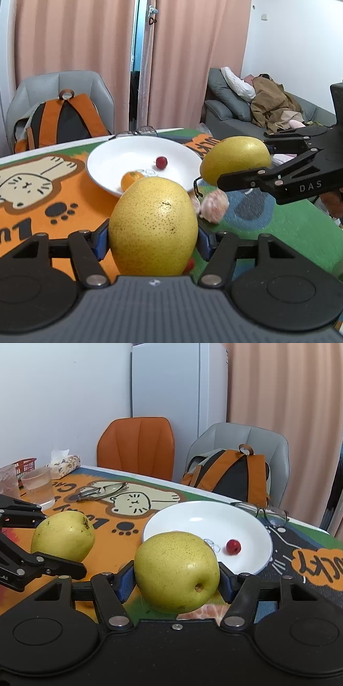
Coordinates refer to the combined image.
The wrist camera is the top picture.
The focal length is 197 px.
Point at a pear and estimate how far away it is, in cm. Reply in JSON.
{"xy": [153, 227], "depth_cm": 10.4}
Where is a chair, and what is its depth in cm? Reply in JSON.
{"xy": [56, 84], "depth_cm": 72.4}
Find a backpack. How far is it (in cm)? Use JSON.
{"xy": [64, 121], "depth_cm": 64.7}
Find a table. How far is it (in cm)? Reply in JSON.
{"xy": [24, 211], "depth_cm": 25.8}
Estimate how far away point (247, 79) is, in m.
2.015
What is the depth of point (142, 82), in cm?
155.3
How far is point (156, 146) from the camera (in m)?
0.415
